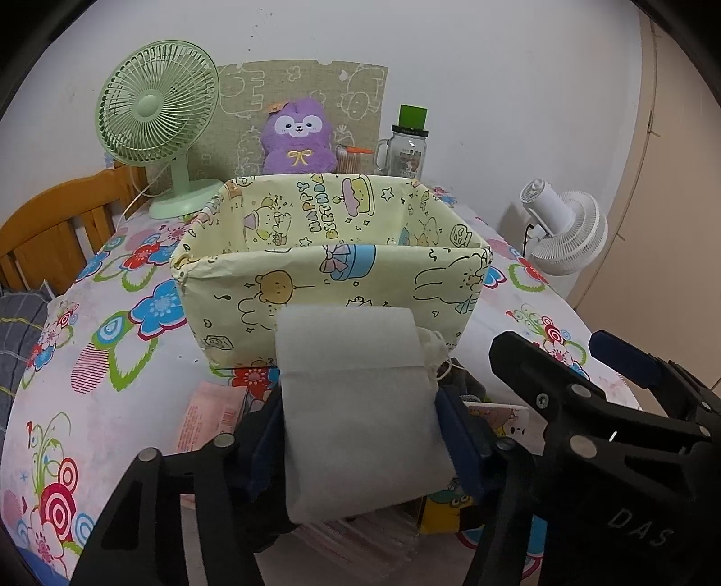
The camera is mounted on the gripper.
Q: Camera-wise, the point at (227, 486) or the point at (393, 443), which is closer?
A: the point at (227, 486)
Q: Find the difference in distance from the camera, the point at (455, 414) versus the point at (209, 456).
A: roughly 26 mm
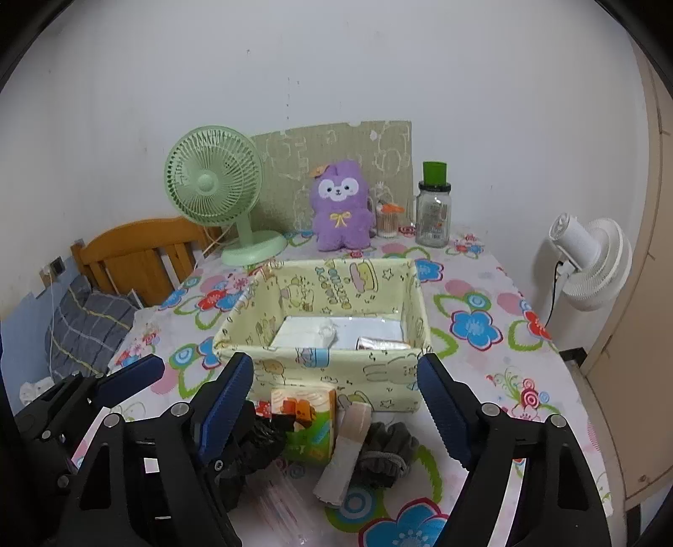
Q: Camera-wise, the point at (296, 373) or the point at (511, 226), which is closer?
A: the point at (296, 373)
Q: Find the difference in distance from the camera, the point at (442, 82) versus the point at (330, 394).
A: roughly 234 mm
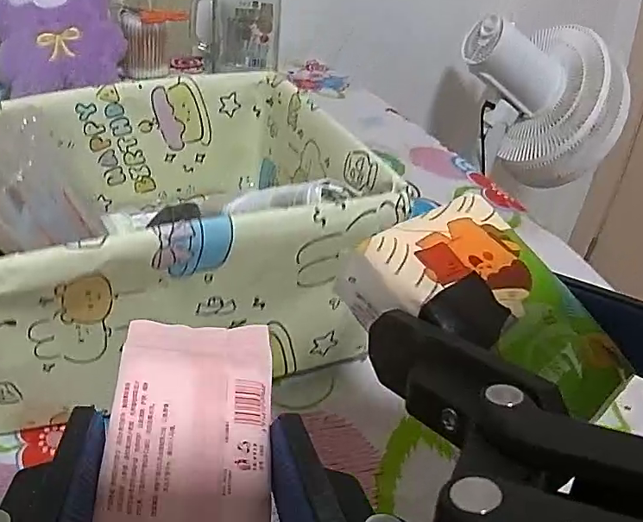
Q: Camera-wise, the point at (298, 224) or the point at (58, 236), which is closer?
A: the point at (58, 236)
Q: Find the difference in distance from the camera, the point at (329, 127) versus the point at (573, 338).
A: roughly 139 mm
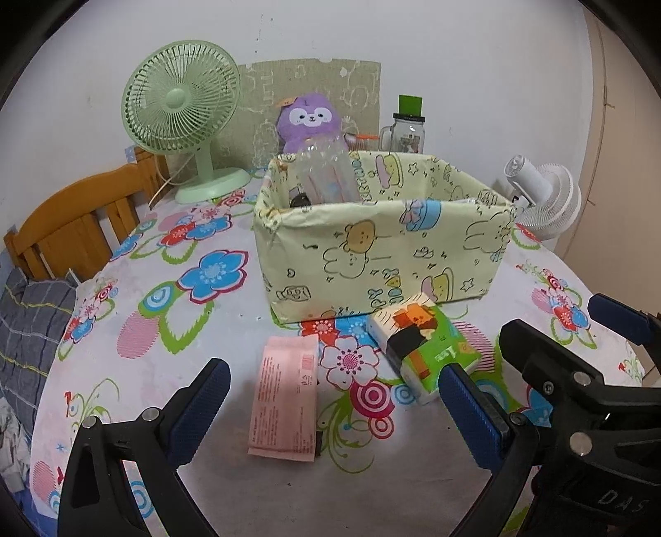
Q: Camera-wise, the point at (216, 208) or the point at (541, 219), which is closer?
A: the point at (216, 208)
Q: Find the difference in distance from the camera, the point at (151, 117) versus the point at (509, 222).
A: roughly 101 mm
